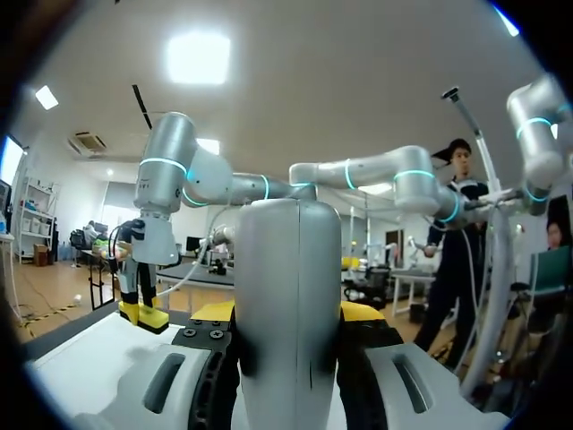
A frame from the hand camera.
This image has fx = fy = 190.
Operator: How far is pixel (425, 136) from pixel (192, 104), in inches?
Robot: ~124.4 in
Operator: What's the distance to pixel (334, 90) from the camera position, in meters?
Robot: ~1.616 m
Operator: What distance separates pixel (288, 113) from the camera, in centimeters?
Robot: ~205.7 cm
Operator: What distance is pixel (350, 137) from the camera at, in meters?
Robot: ~2.421 m
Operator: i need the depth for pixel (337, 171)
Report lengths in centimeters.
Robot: ~58.6 cm
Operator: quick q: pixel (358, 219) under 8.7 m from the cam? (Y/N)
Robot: Y
